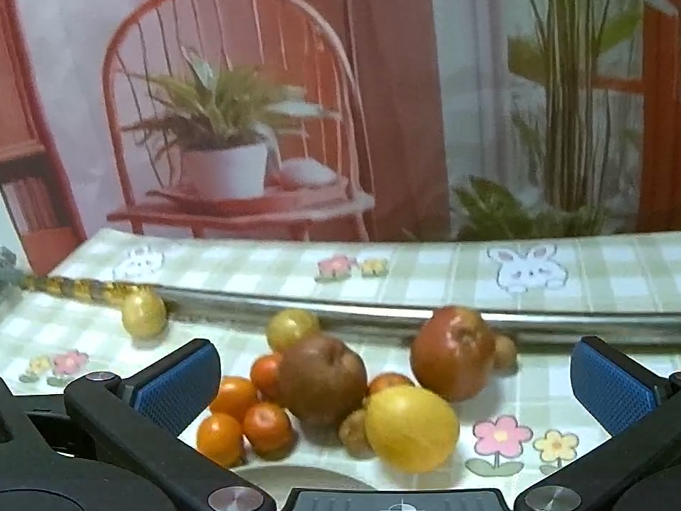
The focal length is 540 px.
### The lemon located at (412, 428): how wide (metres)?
0.062 metres.

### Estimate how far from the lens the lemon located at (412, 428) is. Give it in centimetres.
33.0 centimetres.

